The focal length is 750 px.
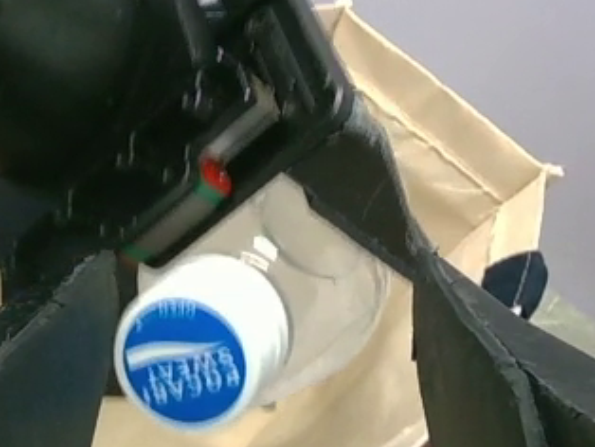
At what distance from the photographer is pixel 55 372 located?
11.2 cm

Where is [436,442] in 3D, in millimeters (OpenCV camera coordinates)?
(22, 35, 122)

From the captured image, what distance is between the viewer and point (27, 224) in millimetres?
169

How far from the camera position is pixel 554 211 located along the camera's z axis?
0.712 m

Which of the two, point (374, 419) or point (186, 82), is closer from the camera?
point (186, 82)

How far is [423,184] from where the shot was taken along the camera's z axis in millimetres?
398

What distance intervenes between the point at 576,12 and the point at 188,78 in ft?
1.782

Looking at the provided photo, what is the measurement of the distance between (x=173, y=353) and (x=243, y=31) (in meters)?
0.078

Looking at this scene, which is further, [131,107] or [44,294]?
[131,107]

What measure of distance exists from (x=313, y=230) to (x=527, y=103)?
546 mm

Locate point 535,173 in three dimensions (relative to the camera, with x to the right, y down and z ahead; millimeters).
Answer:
(117, -25, 367)

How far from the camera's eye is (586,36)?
2.020 feet

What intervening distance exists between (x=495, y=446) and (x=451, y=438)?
0.025 m

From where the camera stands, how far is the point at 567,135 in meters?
0.668

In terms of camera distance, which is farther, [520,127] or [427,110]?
[520,127]

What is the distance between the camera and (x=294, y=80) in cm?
15.6

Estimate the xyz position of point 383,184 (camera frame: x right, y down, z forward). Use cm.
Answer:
(1.9, -0.9, 16.4)

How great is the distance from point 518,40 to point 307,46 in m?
0.532

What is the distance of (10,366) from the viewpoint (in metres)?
0.094

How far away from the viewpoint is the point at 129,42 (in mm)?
160

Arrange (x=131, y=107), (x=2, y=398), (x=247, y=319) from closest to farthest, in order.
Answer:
(x=2, y=398)
(x=247, y=319)
(x=131, y=107)

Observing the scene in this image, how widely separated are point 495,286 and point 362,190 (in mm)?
177

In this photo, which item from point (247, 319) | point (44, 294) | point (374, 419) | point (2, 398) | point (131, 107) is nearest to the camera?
point (2, 398)
